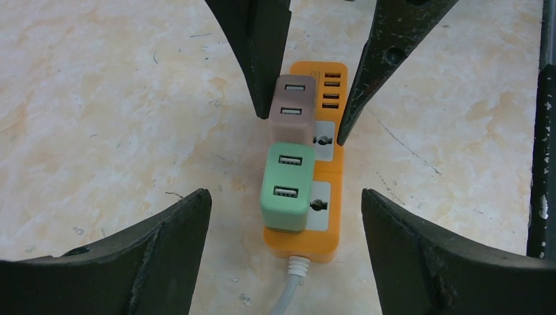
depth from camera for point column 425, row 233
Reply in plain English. That's 9.0 centimeters.
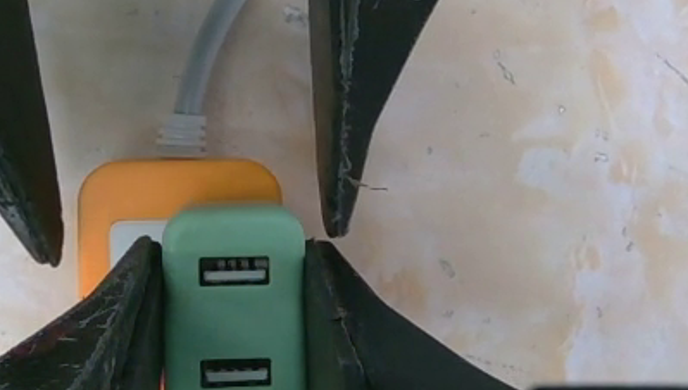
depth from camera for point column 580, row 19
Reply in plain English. That's 23.4 centimeters.
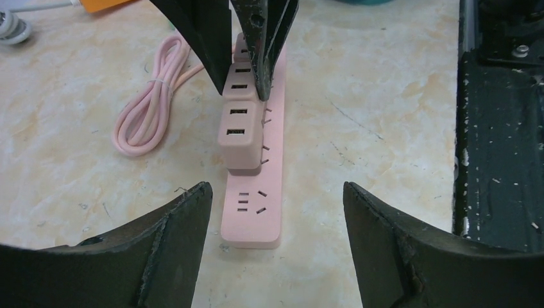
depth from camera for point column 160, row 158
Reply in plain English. That's 27.7 centimeters.
